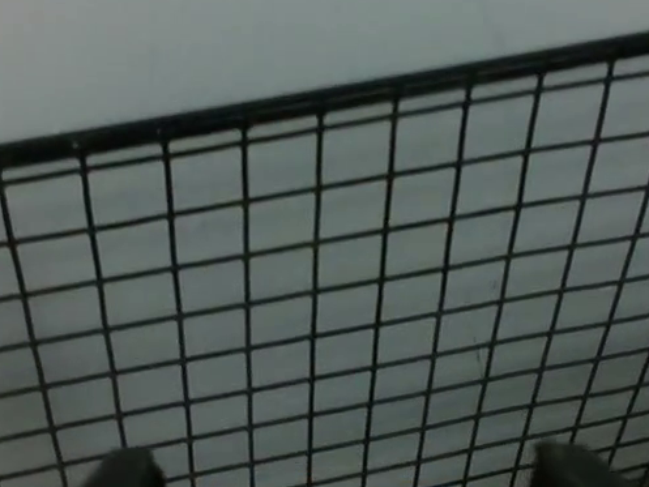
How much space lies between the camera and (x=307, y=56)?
24.9 cm

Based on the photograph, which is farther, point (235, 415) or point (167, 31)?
point (235, 415)

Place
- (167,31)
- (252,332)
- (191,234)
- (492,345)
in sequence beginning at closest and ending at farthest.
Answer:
(167,31) < (191,234) < (252,332) < (492,345)

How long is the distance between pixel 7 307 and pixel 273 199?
0.065 m

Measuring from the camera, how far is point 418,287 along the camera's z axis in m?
0.319

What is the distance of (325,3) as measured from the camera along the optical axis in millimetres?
240

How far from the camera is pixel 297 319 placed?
310mm

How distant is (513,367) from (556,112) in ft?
0.354

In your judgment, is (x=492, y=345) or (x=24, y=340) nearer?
(x=24, y=340)

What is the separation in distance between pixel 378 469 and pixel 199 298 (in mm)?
123

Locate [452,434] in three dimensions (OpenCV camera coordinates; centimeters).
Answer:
(4.2, 6.3, 38.9)

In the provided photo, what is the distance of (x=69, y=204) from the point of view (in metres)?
0.253

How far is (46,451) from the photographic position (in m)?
0.314

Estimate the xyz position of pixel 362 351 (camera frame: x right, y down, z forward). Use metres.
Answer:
(0.011, 0.031, 0.332)

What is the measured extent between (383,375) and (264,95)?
12.1cm

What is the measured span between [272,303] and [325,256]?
0.062 feet

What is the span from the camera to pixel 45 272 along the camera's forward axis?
10.40 inches

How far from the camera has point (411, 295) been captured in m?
0.320

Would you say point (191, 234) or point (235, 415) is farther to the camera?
point (235, 415)

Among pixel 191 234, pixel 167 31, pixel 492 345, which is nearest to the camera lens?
pixel 167 31

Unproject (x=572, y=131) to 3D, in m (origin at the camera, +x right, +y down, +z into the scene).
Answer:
(0.062, -0.028, 0.293)

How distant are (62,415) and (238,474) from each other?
2.85 inches

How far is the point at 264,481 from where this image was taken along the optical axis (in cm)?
36.6
